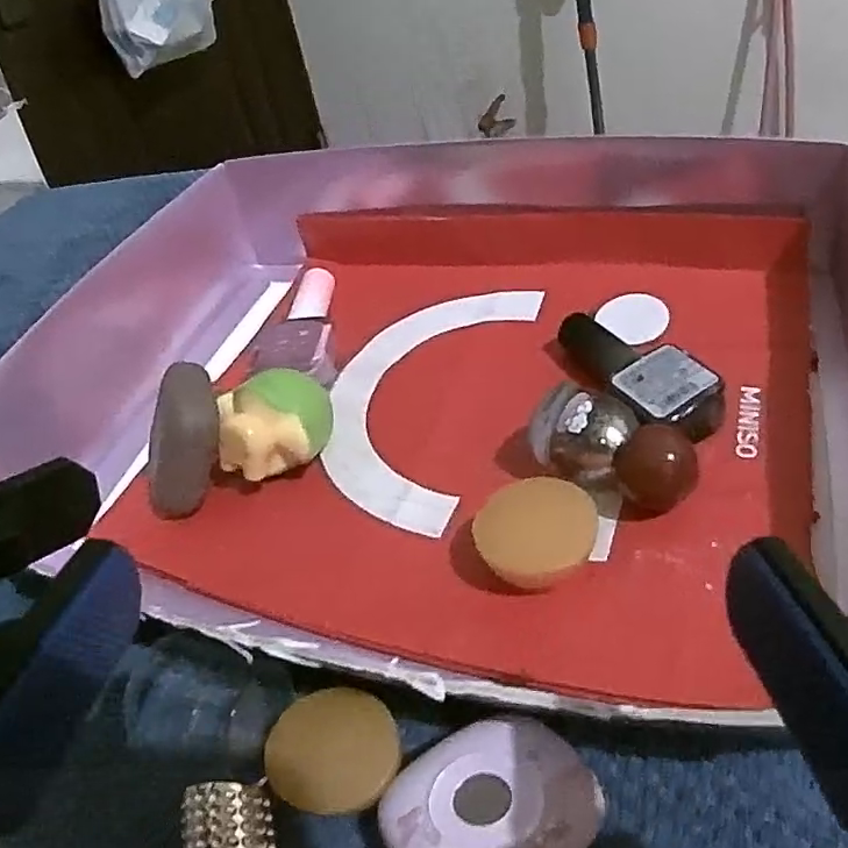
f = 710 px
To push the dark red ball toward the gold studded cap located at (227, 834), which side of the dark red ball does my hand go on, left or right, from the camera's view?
right
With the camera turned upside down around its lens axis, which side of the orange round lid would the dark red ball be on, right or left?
left
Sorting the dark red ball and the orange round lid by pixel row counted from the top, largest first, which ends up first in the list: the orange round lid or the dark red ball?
the orange round lid
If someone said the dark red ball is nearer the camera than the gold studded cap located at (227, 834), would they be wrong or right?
wrong
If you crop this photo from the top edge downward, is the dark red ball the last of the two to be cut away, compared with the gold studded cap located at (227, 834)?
no
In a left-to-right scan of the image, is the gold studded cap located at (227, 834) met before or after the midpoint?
before
